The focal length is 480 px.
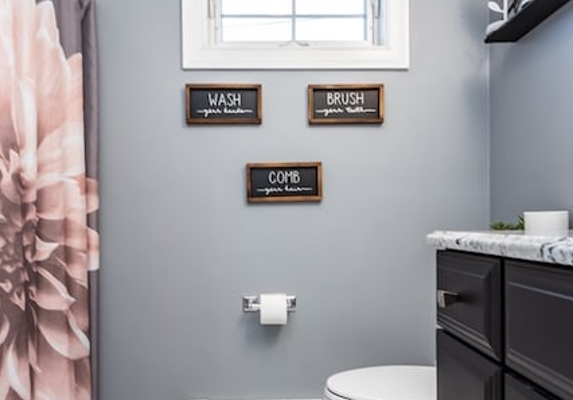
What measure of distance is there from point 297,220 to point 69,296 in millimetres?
878

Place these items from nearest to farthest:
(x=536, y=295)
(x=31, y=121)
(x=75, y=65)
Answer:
(x=536, y=295)
(x=31, y=121)
(x=75, y=65)

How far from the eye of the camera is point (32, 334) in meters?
1.61

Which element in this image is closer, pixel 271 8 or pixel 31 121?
pixel 31 121

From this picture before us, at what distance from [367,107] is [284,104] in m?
0.34

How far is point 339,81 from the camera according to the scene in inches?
77.2

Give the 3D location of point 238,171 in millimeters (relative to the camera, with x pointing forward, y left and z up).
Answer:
(1964, 189, 111)

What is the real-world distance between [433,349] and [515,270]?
1.35 m

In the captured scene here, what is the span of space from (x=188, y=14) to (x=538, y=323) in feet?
5.85

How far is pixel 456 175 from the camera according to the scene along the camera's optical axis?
194cm

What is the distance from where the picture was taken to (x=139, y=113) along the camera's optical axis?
78.1 inches

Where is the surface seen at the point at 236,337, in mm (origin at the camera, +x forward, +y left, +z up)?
(1932, 201, -556)

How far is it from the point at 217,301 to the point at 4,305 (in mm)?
765

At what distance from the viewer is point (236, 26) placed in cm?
213

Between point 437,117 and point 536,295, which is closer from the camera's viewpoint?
point 536,295

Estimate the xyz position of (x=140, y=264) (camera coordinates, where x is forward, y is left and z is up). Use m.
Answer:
(1.96, 0.58, -0.26)

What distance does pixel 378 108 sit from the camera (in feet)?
6.36

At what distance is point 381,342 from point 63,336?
1.18 metres

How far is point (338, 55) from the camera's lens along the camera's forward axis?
6.43 ft

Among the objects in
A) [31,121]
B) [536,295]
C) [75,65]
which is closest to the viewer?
[536,295]

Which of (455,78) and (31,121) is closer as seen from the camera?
(31,121)

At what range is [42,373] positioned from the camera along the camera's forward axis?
1638 millimetres

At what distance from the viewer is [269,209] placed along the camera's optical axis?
6.41 feet
